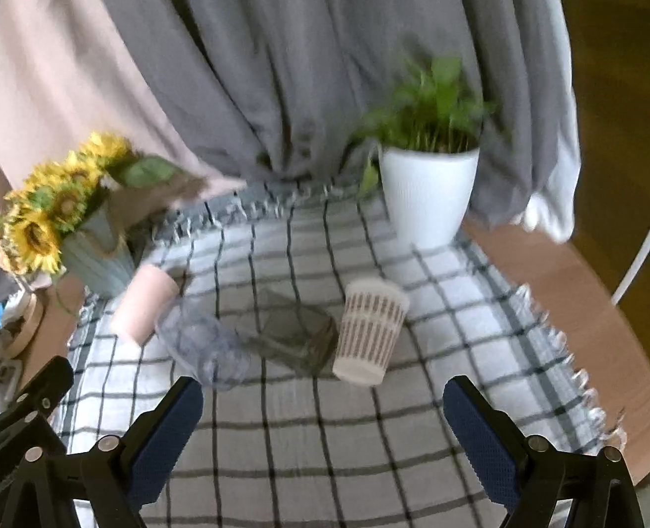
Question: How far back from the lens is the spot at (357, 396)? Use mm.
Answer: 289

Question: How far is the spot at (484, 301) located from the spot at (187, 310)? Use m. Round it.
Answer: 0.36

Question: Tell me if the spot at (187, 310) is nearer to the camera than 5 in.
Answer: no

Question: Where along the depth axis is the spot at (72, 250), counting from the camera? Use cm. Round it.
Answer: 35

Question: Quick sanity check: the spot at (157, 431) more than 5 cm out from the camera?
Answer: yes

